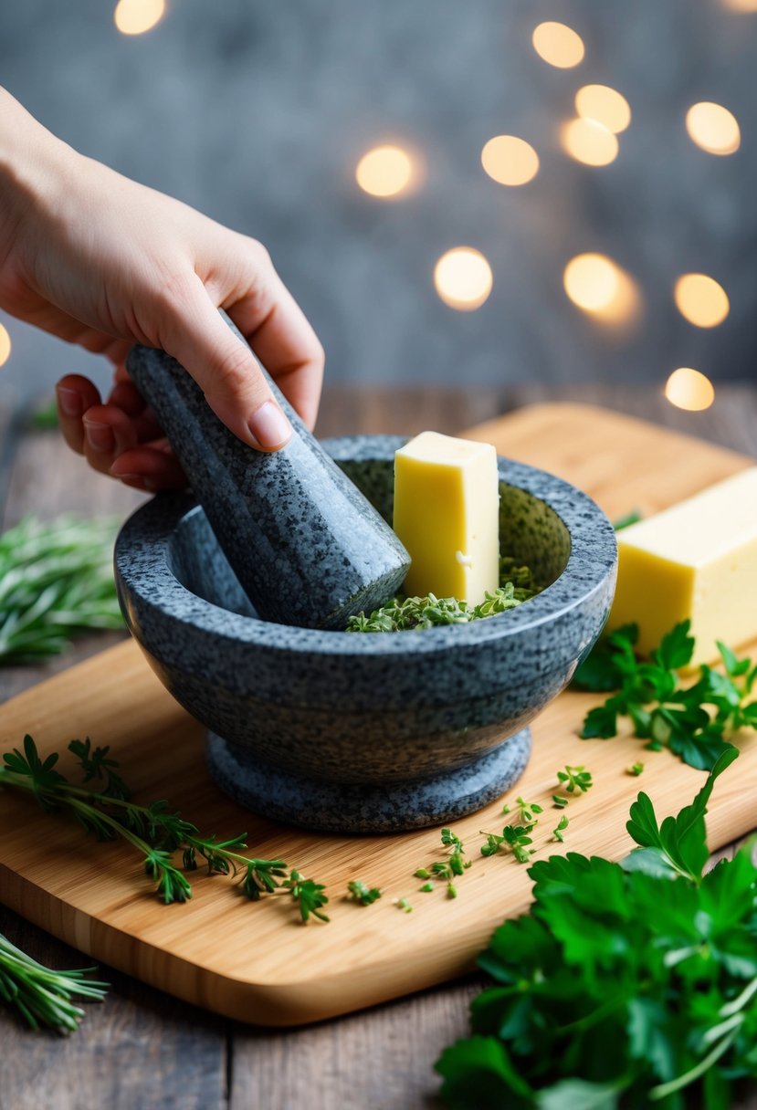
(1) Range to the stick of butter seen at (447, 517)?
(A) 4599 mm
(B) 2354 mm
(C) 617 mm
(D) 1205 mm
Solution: (C) 617 mm
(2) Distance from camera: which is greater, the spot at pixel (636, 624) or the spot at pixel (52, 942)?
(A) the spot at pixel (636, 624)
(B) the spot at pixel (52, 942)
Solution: (A) the spot at pixel (636, 624)
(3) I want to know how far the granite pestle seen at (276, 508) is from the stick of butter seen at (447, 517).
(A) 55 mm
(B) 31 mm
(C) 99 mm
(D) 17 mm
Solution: (A) 55 mm
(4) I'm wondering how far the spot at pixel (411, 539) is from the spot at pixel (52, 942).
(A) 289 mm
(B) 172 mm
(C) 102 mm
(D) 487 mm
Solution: (B) 172 mm
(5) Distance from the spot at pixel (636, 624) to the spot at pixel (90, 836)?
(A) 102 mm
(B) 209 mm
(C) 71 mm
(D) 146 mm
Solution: (B) 209 mm
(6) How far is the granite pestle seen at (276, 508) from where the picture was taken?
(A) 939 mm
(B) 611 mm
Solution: (B) 611 mm
